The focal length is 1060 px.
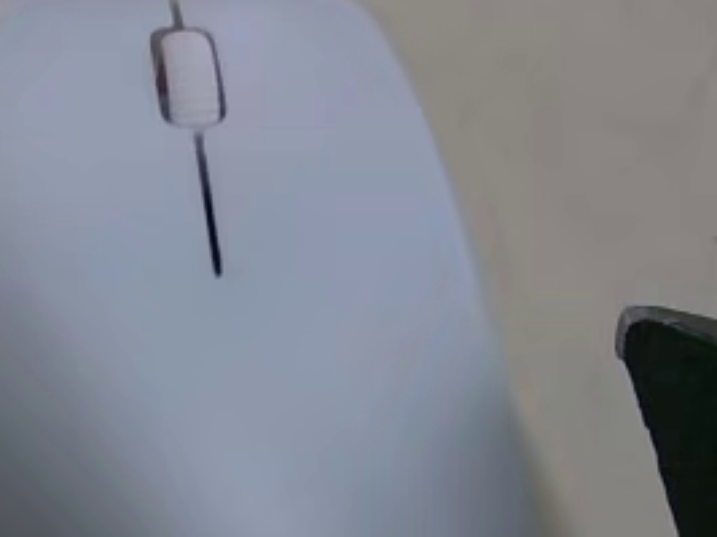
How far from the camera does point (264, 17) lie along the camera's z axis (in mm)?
128

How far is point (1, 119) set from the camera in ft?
0.368

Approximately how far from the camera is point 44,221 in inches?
4.12

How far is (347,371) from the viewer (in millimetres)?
102

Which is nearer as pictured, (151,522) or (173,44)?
(151,522)

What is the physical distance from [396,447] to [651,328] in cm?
2.5

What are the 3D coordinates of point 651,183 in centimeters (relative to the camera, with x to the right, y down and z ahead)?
(3.9, -1.2, 15.1)

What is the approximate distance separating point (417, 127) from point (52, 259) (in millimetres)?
45

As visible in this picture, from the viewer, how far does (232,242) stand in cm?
10.7

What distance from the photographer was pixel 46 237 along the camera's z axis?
10.4cm

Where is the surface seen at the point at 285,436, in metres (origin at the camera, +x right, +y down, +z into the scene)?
(-0.007, 0.015, 0.096)

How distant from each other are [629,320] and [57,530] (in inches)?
2.30

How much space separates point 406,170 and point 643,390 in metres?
0.034

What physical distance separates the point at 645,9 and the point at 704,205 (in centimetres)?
3.4

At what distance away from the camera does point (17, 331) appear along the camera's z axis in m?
0.098

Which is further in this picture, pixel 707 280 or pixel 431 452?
pixel 707 280

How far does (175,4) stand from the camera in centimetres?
12.7

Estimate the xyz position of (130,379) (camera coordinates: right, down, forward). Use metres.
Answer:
(-0.021, 0.010, 0.095)

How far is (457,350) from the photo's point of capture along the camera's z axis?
10.7cm
